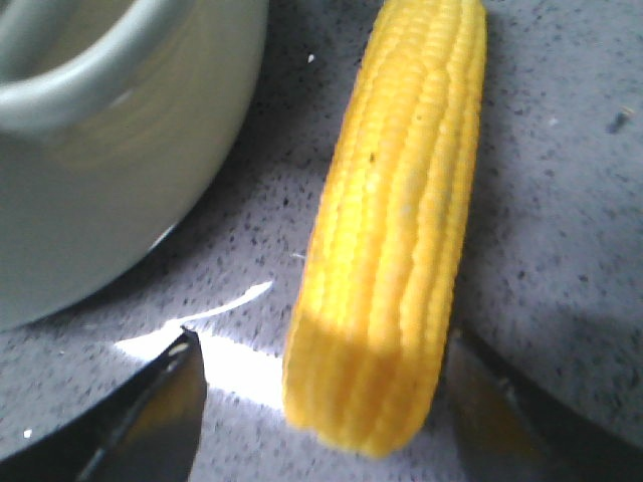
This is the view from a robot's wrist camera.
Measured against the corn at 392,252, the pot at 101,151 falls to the left in the image.
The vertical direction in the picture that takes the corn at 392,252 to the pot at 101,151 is up.
